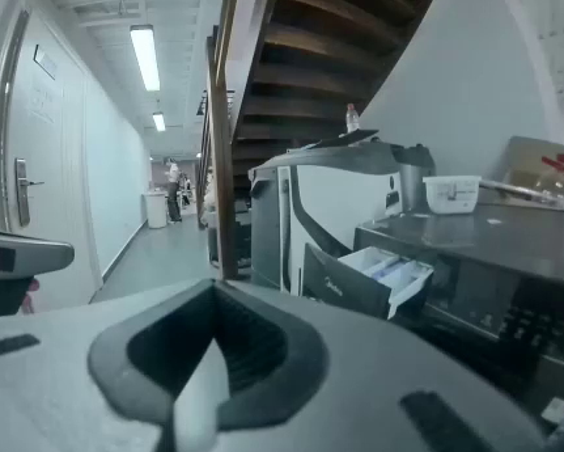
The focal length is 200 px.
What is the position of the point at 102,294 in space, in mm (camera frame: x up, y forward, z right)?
(-743, 1359, -1595)

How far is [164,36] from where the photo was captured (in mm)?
1146

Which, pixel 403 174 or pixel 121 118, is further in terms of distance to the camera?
pixel 121 118

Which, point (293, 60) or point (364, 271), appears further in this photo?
point (293, 60)

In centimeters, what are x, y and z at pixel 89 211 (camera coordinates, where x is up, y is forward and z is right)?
(5.2, 122.5, -167.8)

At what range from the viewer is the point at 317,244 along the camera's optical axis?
2.582ft

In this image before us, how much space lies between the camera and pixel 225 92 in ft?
4.527

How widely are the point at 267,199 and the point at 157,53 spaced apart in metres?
2.173

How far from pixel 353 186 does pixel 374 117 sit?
138.8 cm

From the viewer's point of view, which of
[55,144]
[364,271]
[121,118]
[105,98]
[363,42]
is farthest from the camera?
[121,118]

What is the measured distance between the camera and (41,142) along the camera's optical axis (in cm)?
54.1

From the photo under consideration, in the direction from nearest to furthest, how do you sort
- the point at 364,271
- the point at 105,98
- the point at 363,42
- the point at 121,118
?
the point at 364,271 → the point at 363,42 → the point at 105,98 → the point at 121,118

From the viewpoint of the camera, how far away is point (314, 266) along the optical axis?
0.386 metres

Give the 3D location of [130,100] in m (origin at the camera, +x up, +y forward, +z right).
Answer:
(1.954, 2.066, -2.296)

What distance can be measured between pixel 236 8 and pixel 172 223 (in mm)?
3736

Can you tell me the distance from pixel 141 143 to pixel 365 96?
3636 millimetres

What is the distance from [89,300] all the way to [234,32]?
2570mm

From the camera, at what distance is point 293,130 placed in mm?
1730

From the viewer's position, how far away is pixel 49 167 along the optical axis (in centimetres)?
66.1

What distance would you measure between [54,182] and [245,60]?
1566 mm

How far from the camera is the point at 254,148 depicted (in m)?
1.755

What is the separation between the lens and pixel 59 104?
0.627 meters

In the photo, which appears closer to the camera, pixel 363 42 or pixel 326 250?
pixel 326 250
